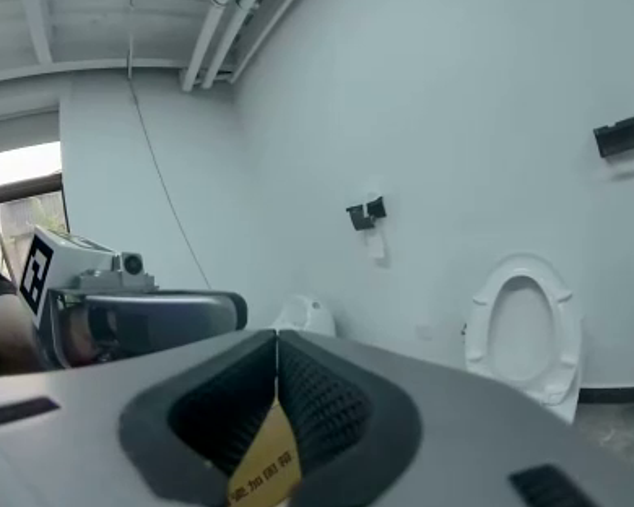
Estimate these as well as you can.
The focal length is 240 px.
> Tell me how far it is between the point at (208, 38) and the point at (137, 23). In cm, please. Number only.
61.5
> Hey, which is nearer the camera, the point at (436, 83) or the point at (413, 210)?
point at (436, 83)
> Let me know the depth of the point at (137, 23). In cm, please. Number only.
97.5
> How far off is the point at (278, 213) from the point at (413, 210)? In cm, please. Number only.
107.2
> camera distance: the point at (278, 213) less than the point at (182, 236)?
Nope
